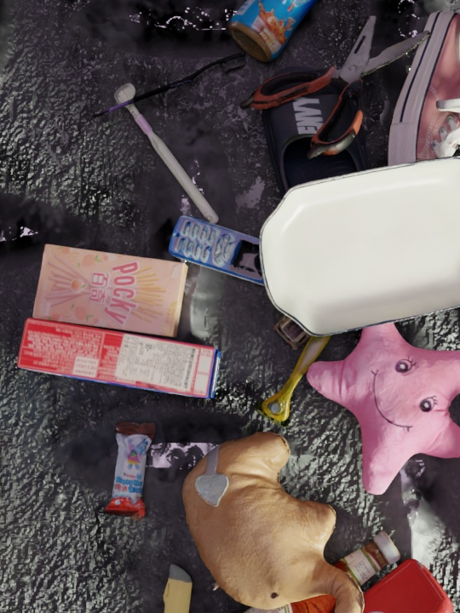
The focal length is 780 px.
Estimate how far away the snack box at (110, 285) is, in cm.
86.5
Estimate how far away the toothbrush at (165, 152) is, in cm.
88.6
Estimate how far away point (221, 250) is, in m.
0.860
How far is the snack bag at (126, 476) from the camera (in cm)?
84.5
